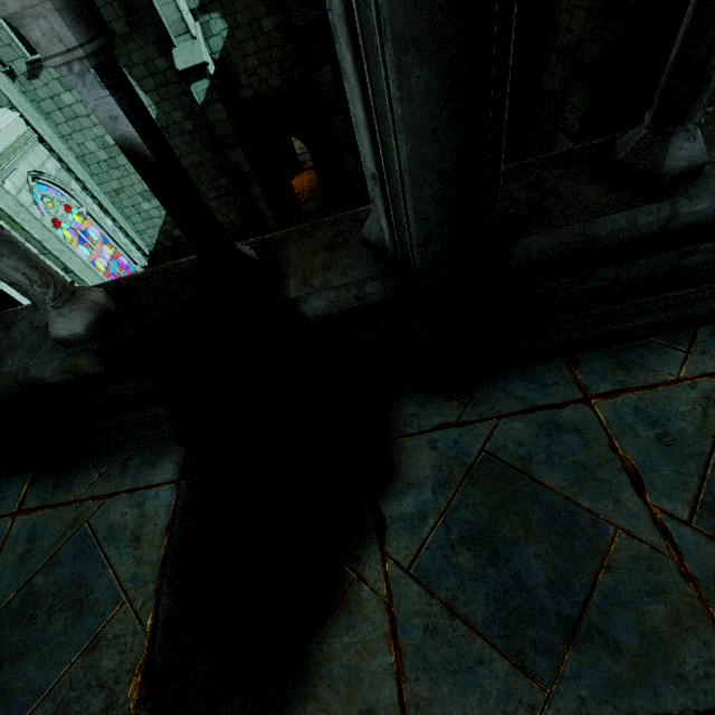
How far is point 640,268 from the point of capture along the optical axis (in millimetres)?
2084

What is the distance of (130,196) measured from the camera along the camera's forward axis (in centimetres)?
1233

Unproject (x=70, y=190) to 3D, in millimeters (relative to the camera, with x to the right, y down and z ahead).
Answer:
(-9055, -5278, 11297)

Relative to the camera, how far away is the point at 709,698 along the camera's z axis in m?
1.40

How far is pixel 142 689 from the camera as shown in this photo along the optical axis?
186 centimetres

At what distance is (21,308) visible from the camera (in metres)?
2.48

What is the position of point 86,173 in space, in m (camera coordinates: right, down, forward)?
(-8.84, -6.00, 11.66)

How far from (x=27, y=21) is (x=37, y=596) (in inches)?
118

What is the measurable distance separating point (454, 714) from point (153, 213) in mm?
15268

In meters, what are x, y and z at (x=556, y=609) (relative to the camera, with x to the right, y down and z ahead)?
(0.92, 1.17, 1.65)

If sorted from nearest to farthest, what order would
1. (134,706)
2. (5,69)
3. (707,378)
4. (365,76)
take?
(365,76) < (134,706) < (707,378) < (5,69)

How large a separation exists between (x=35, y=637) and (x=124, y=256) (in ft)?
45.9

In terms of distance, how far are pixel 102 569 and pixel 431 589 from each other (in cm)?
207

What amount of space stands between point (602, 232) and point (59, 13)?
2149 millimetres

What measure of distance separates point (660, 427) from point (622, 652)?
1.13m

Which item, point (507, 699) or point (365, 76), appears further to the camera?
point (507, 699)

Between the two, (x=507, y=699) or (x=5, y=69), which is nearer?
(x=507, y=699)

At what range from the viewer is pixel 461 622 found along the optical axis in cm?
171

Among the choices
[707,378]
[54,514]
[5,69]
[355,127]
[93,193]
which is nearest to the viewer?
[355,127]

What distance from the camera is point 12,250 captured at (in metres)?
1.74

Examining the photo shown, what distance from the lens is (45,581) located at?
2.33 meters

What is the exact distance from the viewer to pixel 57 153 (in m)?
10.7
